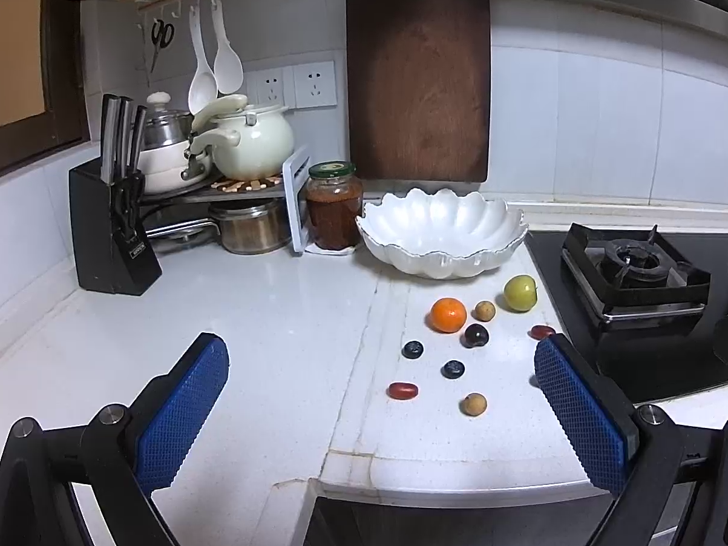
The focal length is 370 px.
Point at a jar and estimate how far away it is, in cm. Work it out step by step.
Pixel: (333, 206)
Edges: (307, 206), (362, 206)
Apparent size = 362 - 307 = 55 px
Actual size: about 9.6 cm
Depth = focal length * actual size / apparent size = 370 * 9.6 / 55 = 64.6 cm
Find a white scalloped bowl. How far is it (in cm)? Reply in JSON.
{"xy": [442, 236], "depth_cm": 69.1}
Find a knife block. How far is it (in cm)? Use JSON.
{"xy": [111, 236], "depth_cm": 48.4}
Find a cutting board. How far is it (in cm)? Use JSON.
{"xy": [419, 79], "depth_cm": 64.8}
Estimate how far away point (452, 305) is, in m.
0.44
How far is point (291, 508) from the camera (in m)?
0.24
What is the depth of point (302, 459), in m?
0.28
